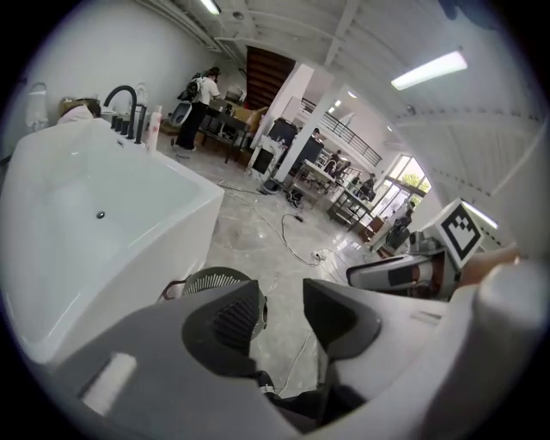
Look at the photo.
The camera is separated from the point at (304, 335) by 0.7 m.
The basket at (206, 280) appears at a camera distance of 0.5 m.
In camera coordinates, the point at (230, 137) has a depth of 2.5 m.
Weighing the point at (281, 271) against the point at (284, 208) for camera distance, the nearer is the point at (281, 271).
Taking depth into account, the basket at (206, 280) and the point at (335, 224) are 2.9 m apart.
In the real scene, the point at (338, 277) and the point at (281, 271) are separated by 0.8 m, point to point.
The distance from the camera to the point at (335, 224) is 2.8 m.
